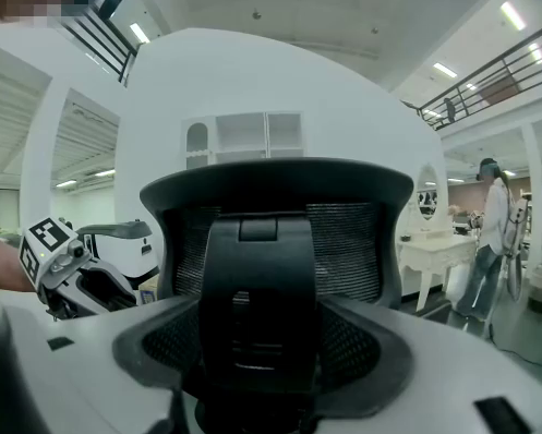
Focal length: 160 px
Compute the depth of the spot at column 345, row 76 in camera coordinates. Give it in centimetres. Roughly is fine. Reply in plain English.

The depth of the spot at column 345, row 76 is 139 centimeters.

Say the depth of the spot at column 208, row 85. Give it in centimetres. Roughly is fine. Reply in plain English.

The depth of the spot at column 208, row 85 is 131 centimeters.

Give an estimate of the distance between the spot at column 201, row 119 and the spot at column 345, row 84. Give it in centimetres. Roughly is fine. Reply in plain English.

Straight-line distance, the spot at column 201, row 119 to the spot at column 345, row 84: 150 centimeters.

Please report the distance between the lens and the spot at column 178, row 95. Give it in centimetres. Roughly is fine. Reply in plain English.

The spot at column 178, row 95 is at a depth of 132 centimeters.

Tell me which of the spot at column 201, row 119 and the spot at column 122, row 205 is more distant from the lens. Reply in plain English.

Given the spot at column 201, row 119 and the spot at column 122, row 205, the farther one from the lens is the spot at column 122, row 205.

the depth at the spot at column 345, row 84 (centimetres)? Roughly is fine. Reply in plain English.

The range from the camera to the spot at column 345, row 84 is 139 centimeters.

